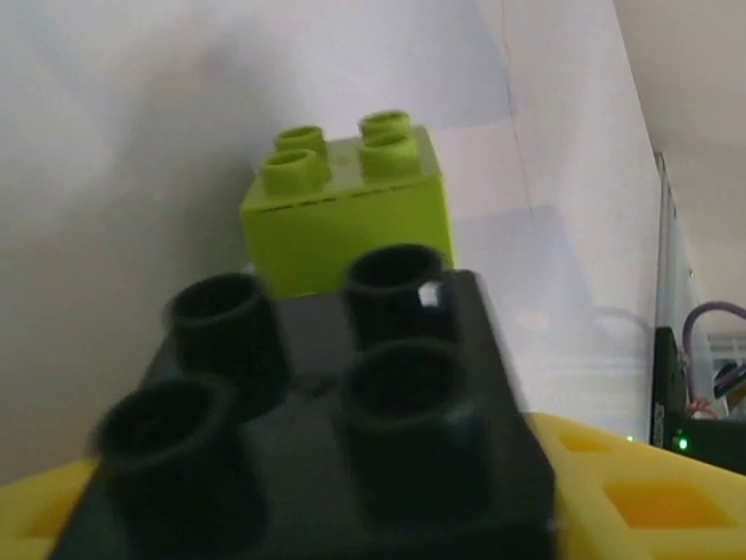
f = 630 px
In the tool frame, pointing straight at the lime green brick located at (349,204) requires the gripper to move up.
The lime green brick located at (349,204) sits 0.036 m from the gripper's fingertips.
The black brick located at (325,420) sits 0.029 m from the gripper's fingertips.
